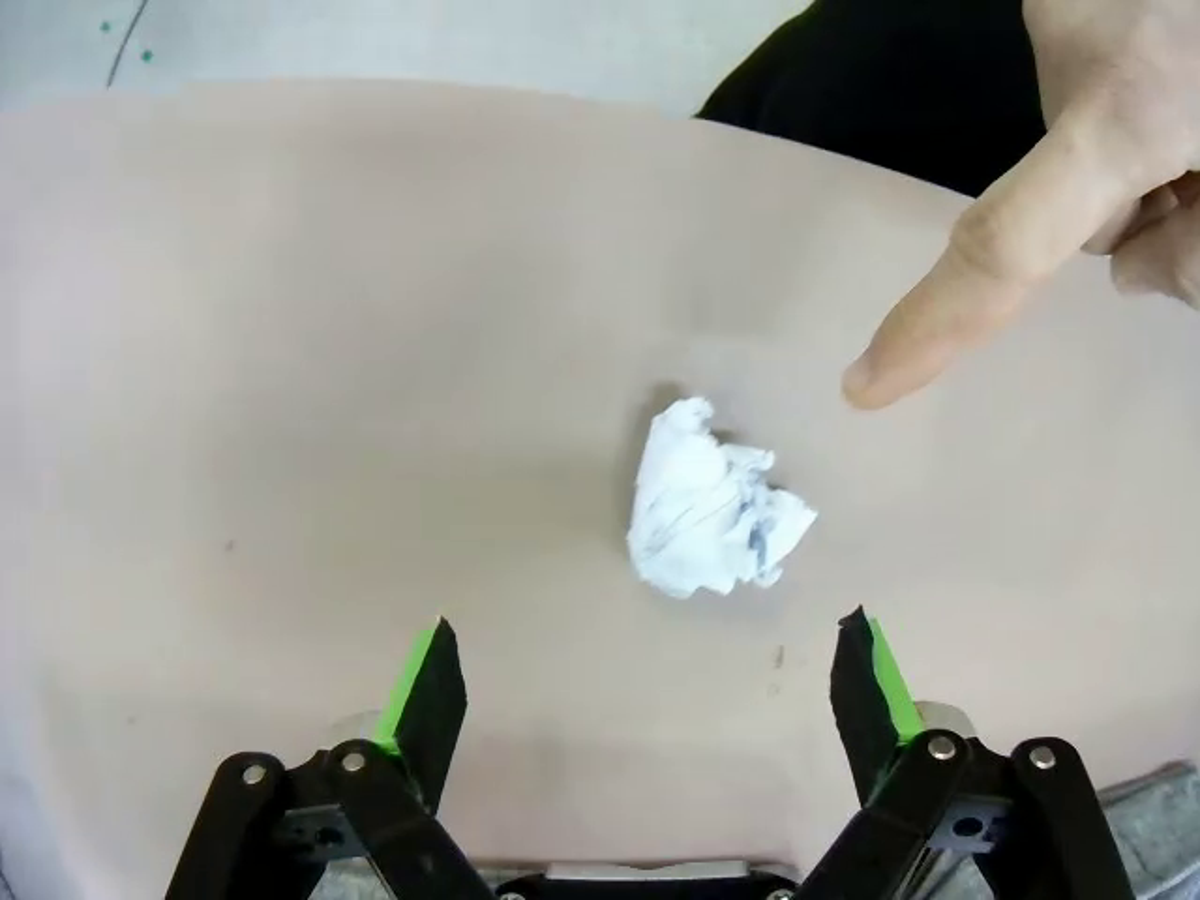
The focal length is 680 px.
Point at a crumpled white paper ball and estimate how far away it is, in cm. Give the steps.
Pixel: (713, 499)
Edge pixels: (638, 467), (784, 558)
Apparent span = sqrt((784 - 638)**2 + (558 - 467)**2) = 172 px
Real span ~ 4.9 cm
Depth = focal length * real span / apparent span = 680 * 4.9 / 172 = 19.4 cm
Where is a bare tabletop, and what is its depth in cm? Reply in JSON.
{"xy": [302, 338], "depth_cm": 18.4}
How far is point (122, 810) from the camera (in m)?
0.211
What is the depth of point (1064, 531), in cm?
24.2
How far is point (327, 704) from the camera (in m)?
0.212
